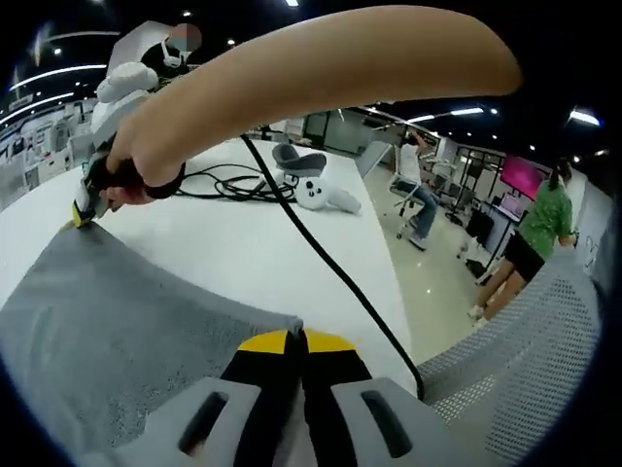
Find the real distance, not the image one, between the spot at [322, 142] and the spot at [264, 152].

5679 millimetres

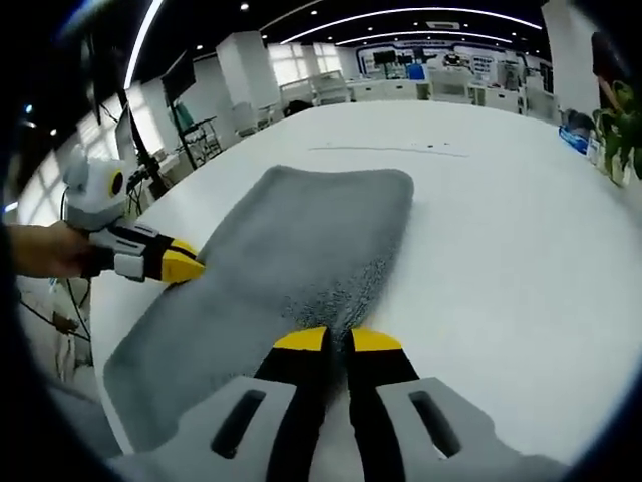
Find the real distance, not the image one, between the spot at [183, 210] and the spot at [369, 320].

409 millimetres

